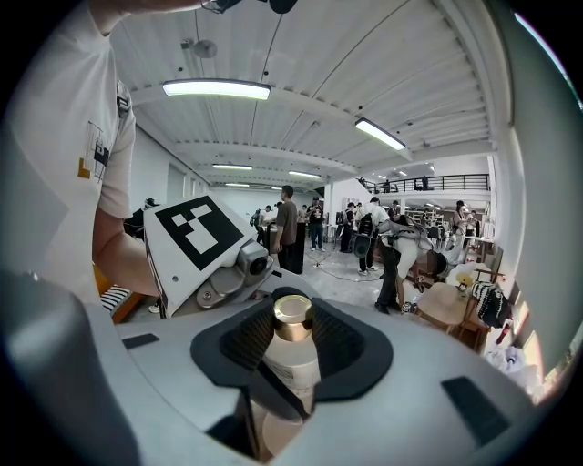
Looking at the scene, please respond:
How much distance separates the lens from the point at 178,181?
12.169 feet

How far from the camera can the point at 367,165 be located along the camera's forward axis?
3.73 metres

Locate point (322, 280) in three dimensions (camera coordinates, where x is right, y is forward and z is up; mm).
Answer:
(530, 2477, -944)

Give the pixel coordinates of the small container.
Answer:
[292, 350]

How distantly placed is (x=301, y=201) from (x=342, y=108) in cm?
378.3

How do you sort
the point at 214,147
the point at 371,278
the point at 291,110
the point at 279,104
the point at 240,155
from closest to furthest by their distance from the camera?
the point at 279,104
the point at 291,110
the point at 371,278
the point at 214,147
the point at 240,155

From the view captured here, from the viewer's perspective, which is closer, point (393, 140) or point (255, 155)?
point (393, 140)

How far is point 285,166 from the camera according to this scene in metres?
4.64

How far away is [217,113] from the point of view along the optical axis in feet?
5.65

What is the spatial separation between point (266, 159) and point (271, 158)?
22.2 centimetres

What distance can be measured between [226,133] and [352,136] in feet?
8.76

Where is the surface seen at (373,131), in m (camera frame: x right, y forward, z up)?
(1.206, 1.629, 1.501)

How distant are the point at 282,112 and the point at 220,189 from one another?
4.29 meters

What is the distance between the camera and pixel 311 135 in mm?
2568

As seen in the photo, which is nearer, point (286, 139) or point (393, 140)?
point (393, 140)

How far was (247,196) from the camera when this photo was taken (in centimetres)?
531.6

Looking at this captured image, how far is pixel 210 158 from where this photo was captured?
12.135ft

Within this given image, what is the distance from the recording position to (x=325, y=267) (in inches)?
122.74
